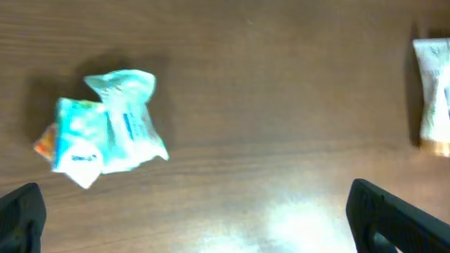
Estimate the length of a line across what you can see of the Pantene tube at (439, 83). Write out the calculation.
Actual span ≈ 21.6 cm
Edges: (439, 39), (439, 154)
Apparent span = 154 - 39 = 115 px
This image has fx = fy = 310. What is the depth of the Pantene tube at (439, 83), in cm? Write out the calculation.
Depth = focal length × actual span / apparent span = 310 × 21.6 / 115 = 58.2 cm
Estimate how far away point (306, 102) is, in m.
0.50
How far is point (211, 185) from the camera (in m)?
0.43
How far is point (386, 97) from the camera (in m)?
0.57
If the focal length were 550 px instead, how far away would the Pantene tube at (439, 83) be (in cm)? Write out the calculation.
Depth = focal length × actual span / apparent span = 550 × 21.6 / 115 = 103.3 cm
